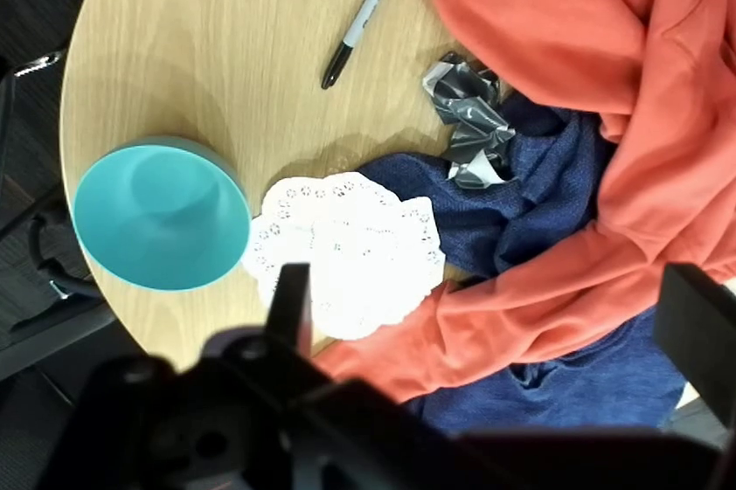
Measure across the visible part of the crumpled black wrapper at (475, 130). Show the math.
Physical size: about 13.9 cm
Edges: (453, 53), (491, 186)
Apparent size = sqrt((491 - 453)^2 + (186 - 53)^2) = 138 px
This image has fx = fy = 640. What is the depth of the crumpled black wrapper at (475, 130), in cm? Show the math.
Distance from the camera = focal length * physical size / apparent size = 640 * 13.9 / 138 = 64.5 cm
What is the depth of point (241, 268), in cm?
72.9
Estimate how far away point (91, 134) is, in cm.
62.4
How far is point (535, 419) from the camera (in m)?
0.80
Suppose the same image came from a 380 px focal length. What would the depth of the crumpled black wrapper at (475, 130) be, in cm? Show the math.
Distance from the camera = focal length * physical size / apparent size = 380 * 13.9 / 138 = 38.3 cm
